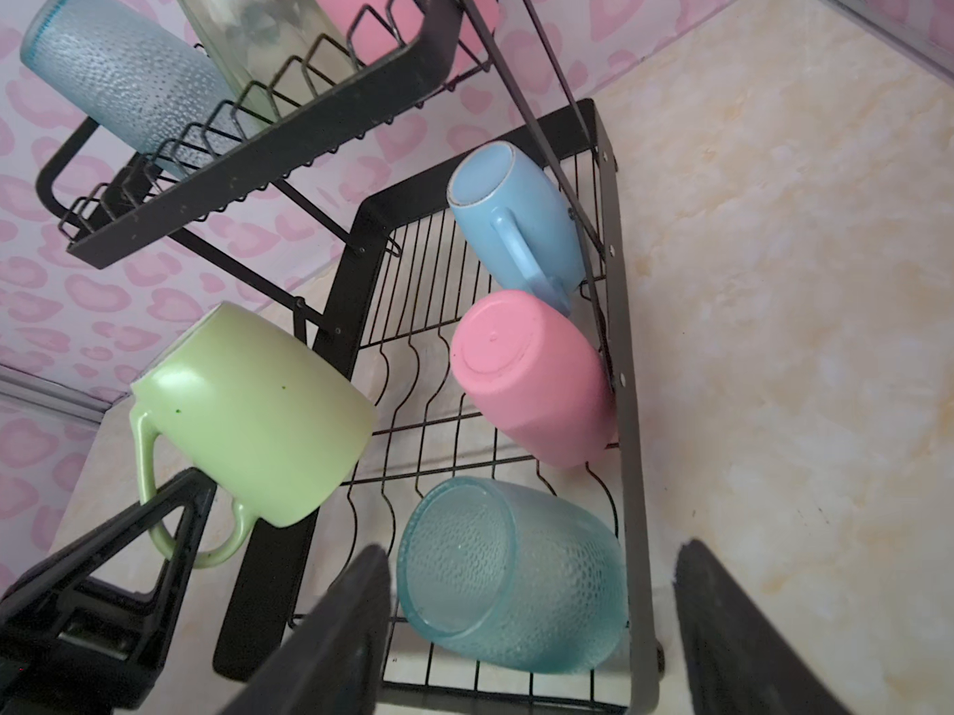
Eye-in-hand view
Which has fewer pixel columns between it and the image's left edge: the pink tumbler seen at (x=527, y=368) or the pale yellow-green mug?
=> the pale yellow-green mug
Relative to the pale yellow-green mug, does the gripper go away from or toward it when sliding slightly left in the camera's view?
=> toward
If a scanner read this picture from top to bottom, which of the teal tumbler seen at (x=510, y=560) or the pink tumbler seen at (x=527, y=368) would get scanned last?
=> the teal tumbler
